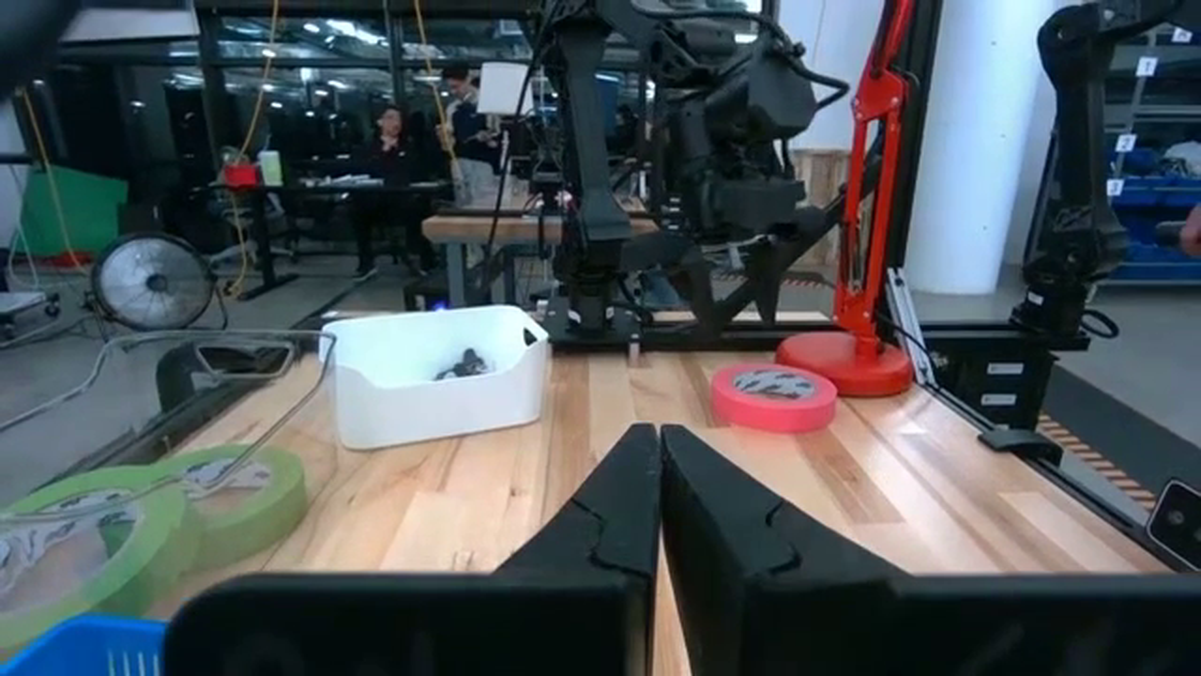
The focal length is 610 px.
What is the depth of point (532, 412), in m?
0.565
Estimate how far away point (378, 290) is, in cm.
421.9
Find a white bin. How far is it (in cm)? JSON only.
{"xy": [398, 406], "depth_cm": 51.0}
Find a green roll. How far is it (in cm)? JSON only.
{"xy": [248, 526], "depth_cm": 38.1}
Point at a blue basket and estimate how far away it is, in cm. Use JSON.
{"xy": [98, 646], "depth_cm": 25.3}
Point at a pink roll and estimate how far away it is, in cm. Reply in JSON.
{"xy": [774, 397], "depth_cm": 57.4}
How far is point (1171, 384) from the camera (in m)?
2.956
